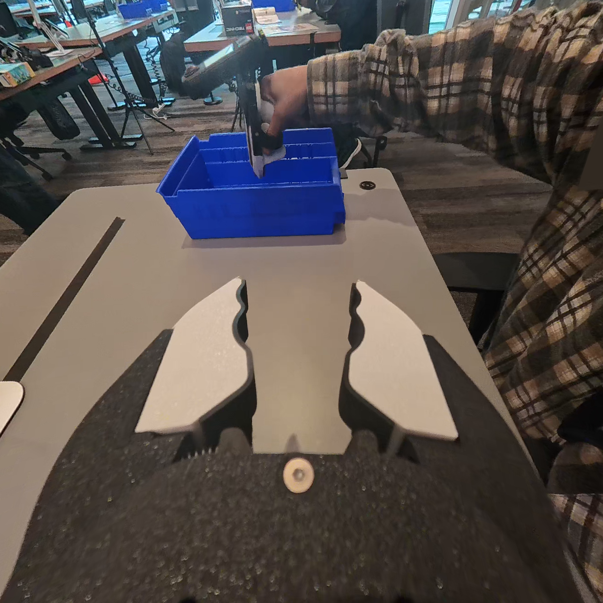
How far away from the viewer does the grey tabletop at (x=130, y=261) sit? Round it.

45 centimetres.

distance the grey tabletop at (x=130, y=261) and the point at (x=154, y=291)
Round it.

10 centimetres.

how far behind the point at (x=388, y=112), depth-wise, is the point at (x=172, y=147)? Round it.

215 centimetres.

Of the point at (x=154, y=291) and the point at (x=437, y=167), which sits deeper in the scene?

The point at (x=437, y=167).

how far between the point at (x=172, y=147) and the point at (x=437, y=167)
Round it.

246 centimetres.

Need depth of the point at (x=95, y=100) from the camera. Round it.

237 centimetres.

Depth estimate for the point at (x=156, y=138), please. Round it.

268 centimetres.

